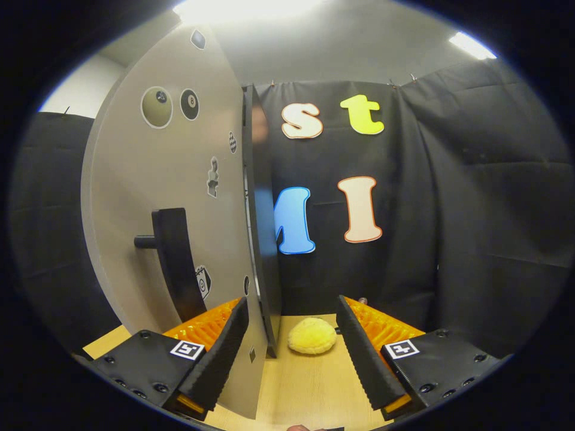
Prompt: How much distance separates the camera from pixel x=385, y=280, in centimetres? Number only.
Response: 73.6

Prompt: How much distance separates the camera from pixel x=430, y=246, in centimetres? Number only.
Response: 66.5

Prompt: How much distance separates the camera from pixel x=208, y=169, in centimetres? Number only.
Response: 26.3

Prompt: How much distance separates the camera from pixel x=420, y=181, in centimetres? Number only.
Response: 68.0

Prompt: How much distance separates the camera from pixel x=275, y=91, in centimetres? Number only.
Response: 78.5

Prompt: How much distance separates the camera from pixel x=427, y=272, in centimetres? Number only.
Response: 66.2

